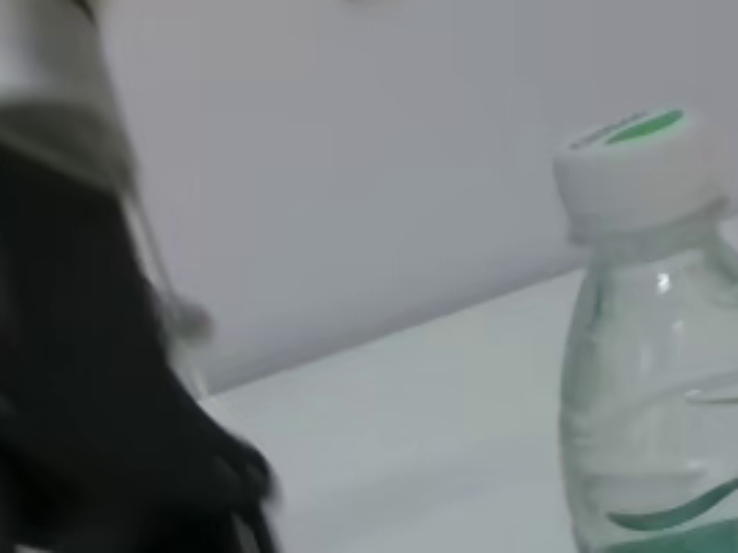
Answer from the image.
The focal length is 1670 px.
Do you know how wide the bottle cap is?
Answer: ~0.030 m.
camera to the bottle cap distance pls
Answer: ~0.319 m.
